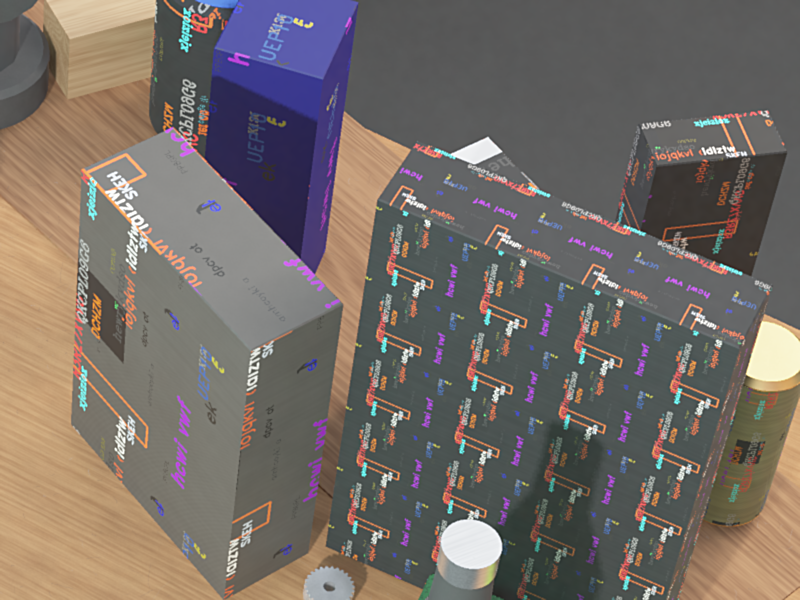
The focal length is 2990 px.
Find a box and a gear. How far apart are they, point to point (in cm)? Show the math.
Box: pixel (535, 388), depth ≈ 157.0 cm
Gear: pixel (327, 583), depth ≈ 172.0 cm
Gap across the image ≈ 16.3 cm
Depth gap = 172.0 - 157.0 = 15.0 cm
Distance = √(gap across the image² + depth gap²) = √(16.3² + 15.0²) = 22.2 cm
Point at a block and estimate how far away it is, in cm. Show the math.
Location: (98, 43)
Opposite edges: (49, 49), (152, 49)
Apparent size = 152 - 49 = 103 px
Physical size ≈ 6.7 cm
Depth = focal length × physical size / apparent size = 2990 × 6.7 / 103 = 194.5 cm
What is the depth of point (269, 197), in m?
1.78
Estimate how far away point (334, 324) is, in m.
1.59
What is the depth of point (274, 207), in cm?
178.2
